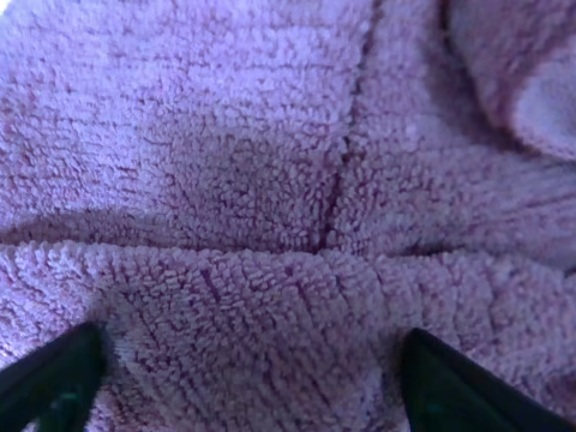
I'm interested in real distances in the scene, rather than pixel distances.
What's the as-the-crow-flies distance from point (496, 157) to point (395, 226)? No need to be exact. Tell me briefly.
=> ~0.03 metres
what is distance of point (274, 132) to the camera
No need to be exact. Tell me briefly.
=> Looks like 0.09 metres.
Is distance camera to point (496, 157) smaller than 0.04 metres? True or false?
=> false
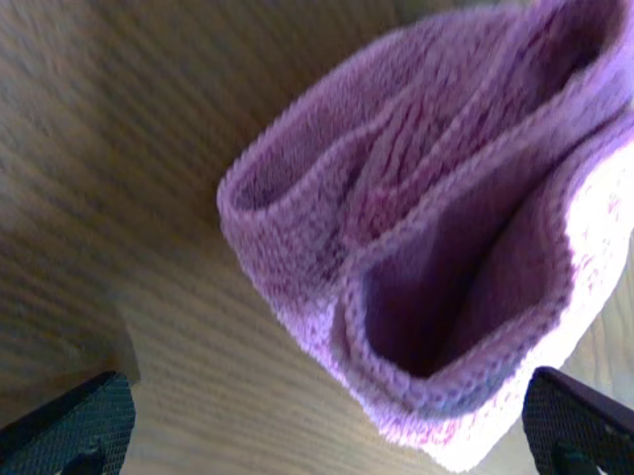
What's the as-the-crow-flies distance from point (398, 85) to point (27, 90)? No need to be exact. Tell me briefly.
=> ~0.07 metres
what is distance of point (45, 422) to the camera
No need to be exact. Tell me briefly.
=> Looks like 0.07 metres.
Is distance camera to point (32, 119) smaller than 0.1 metres? True or false?
=> true
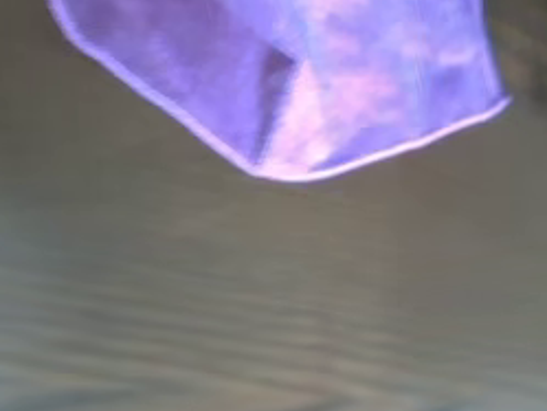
What's the as-the-crow-flies distance from point (335, 251) to point (242, 352)? No need to be exact. Tell me briefly.
=> ~0.07 metres
what is distance of point (282, 253) to the camera
No need to be exact. Tell me briefly.
=> Looks like 0.36 metres.
Is distance camera to point (409, 14) smaller than 0.2 metres? True or false?
=> false
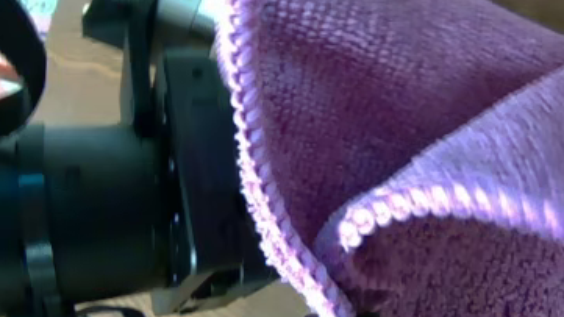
What's the as-the-crow-flies distance from point (169, 174) to point (152, 24)? No need to be exact. Tell me briefly.
=> ~0.06 metres
what is distance of point (224, 114) to the camera
No need to be exact. Tell me briefly.
=> Looks like 0.14 metres.
Is distance camera to point (113, 142) smaller than 0.3 metres? True or false?
=> true
